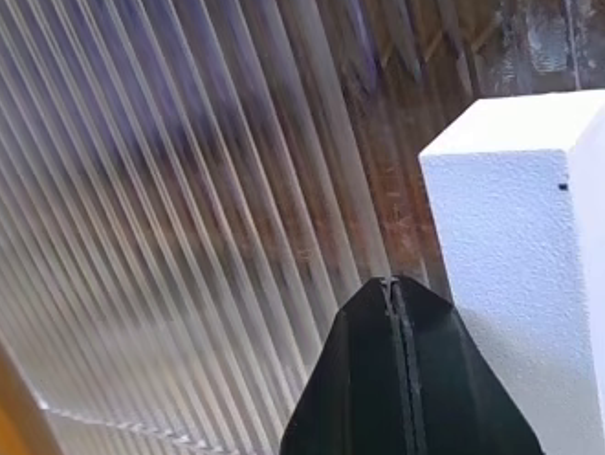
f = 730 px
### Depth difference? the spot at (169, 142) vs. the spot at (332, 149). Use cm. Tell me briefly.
Roughly 3.2 cm farther from the camera.

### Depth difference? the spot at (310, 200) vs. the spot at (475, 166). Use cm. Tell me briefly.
Roughly 6.9 cm farther from the camera.

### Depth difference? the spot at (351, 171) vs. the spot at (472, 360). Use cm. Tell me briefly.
Roughly 6.4 cm farther from the camera.

